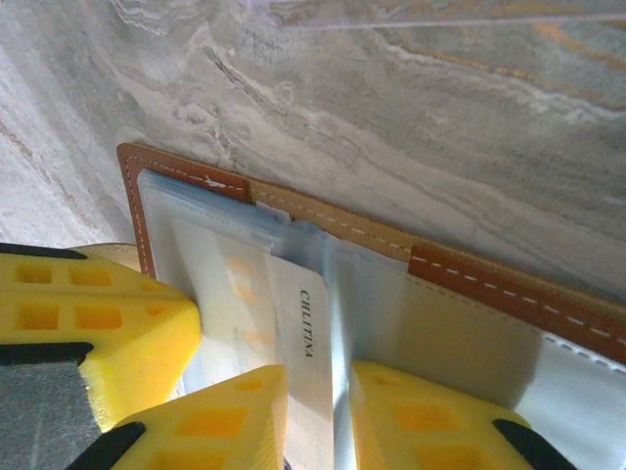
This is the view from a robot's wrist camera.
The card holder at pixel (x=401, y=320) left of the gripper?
No
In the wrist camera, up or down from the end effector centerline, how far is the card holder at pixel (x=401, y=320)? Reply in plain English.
Should be 0.023 m up.
